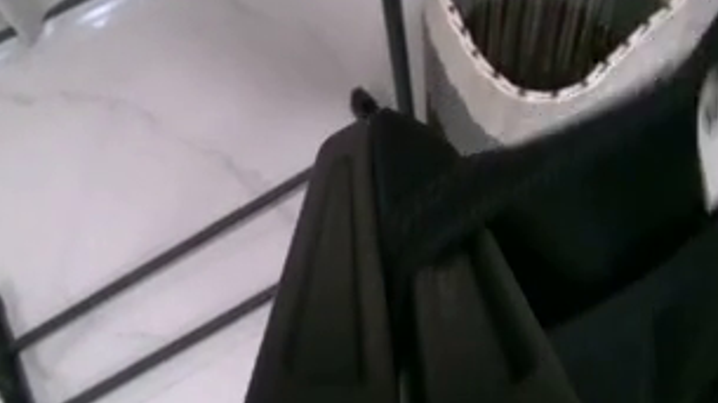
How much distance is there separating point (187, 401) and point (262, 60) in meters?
0.678

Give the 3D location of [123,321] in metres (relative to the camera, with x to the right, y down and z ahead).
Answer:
(-0.374, 0.190, 1.198)

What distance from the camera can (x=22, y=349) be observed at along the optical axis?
118.4 cm

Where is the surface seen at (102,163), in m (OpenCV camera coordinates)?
(-0.473, -0.070, 1.379)

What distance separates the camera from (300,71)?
145.2 centimetres

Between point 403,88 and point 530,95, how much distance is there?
0.290m

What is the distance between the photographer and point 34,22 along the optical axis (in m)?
1.560

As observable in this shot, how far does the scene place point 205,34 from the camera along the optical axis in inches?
60.51

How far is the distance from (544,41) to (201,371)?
0.779 m

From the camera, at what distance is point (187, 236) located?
4.176ft

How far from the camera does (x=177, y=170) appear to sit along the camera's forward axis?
4.430 ft

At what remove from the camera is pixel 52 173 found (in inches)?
54.18

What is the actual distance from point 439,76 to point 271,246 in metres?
0.409

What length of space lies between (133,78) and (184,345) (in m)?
0.596

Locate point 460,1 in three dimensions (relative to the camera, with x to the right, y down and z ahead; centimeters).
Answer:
(15.9, -31.7, 120.6)

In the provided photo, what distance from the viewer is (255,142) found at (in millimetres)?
1370

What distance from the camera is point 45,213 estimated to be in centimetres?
133.1

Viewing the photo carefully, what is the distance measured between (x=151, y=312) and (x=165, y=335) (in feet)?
0.161
